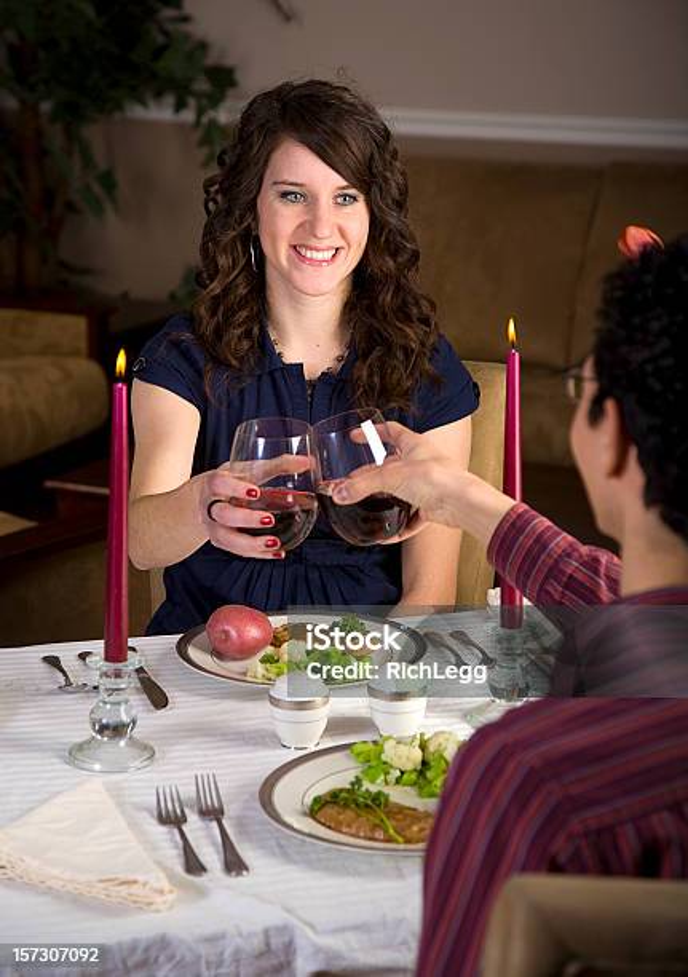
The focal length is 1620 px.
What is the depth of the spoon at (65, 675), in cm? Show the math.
Opposite edges: (43, 655), (91, 692)
Real size parallel to the image plane ≈ 6.2 cm
Size in the image = sqrt((91 - 43)^2 + (692 - 655)^2) = 61 px
Depth = focal length * real size / size in the image = 1620 * 6.2 / 61 = 164.7 cm
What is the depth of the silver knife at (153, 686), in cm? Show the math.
Opposite edges: (138, 666), (164, 708)
Real size parallel to the image plane ≈ 5.0 cm
Size in the image = sqrt((164 - 138)^2 + (708 - 666)^2) = 49 px
Depth = focal length * real size / size in the image = 1620 * 5.0 / 49 = 165.3 cm
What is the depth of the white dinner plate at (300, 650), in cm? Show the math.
Opposite edges: (180, 657), (427, 646)
Real size parallel to the image plane ≈ 26.3 cm
Size in the image = sqrt((427 - 180)^2 + (657 - 646)^2) = 247 px
Depth = focal length * real size / size in the image = 1620 * 26.3 / 247 = 172.5 cm
